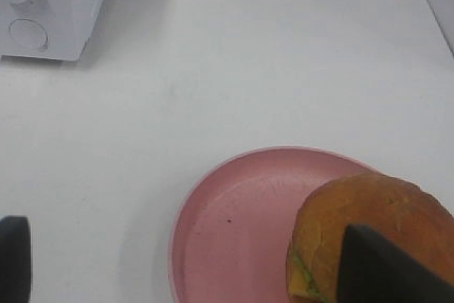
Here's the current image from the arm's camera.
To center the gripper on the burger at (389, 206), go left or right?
Hmm, right.
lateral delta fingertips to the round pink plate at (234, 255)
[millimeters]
It comes to 36 mm to the right.
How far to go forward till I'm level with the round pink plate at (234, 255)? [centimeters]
Approximately 22.3 cm.
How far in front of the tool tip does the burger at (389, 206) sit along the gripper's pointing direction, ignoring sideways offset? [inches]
The burger at (389, 206): 6.0 in.
